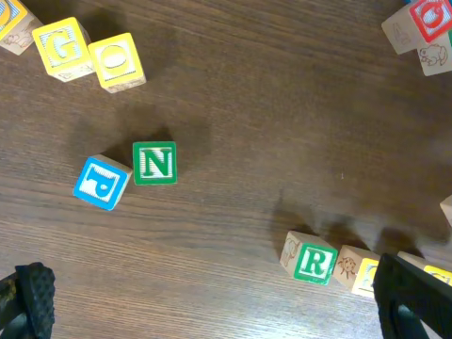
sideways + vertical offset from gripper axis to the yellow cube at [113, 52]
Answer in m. left: 0.061m, up: 0.053m
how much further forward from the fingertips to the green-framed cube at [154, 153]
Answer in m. approximately 0.128m
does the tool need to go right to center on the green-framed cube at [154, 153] no
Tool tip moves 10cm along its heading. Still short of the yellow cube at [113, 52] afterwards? yes
